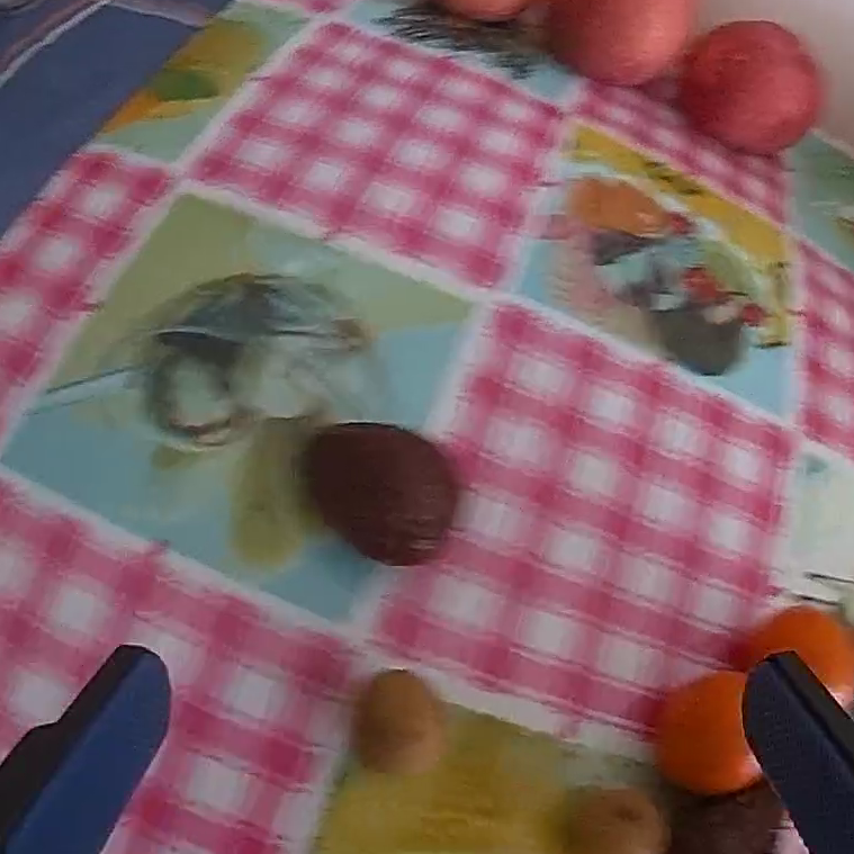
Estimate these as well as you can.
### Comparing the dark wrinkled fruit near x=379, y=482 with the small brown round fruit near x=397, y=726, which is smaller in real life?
small brown round fruit

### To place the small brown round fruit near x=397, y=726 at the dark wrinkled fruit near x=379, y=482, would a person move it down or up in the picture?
up

